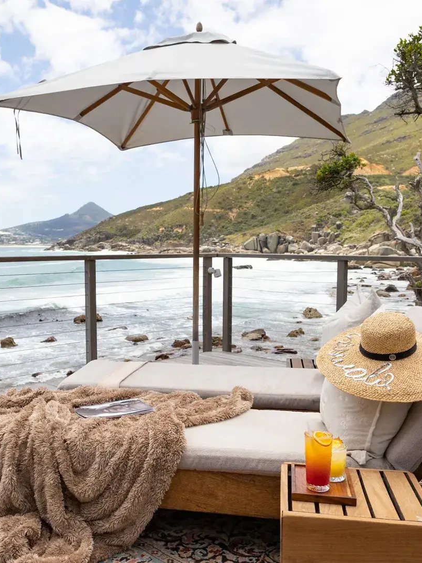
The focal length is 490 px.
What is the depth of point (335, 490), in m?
1.259
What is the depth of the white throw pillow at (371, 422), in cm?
156.7
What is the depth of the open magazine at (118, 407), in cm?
195.7
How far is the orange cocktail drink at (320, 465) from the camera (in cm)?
128.3
